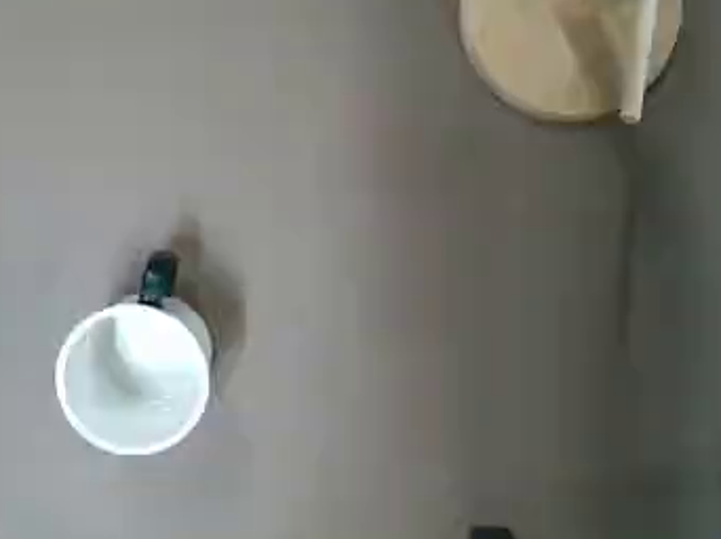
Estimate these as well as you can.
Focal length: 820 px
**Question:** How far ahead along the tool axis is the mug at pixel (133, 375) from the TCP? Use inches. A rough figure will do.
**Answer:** 17 in.

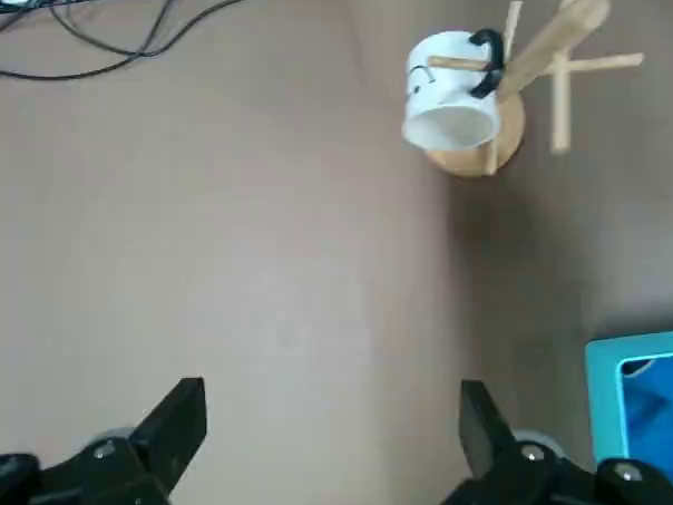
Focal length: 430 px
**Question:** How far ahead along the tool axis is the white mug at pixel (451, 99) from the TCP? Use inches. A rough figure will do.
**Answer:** 10 in.

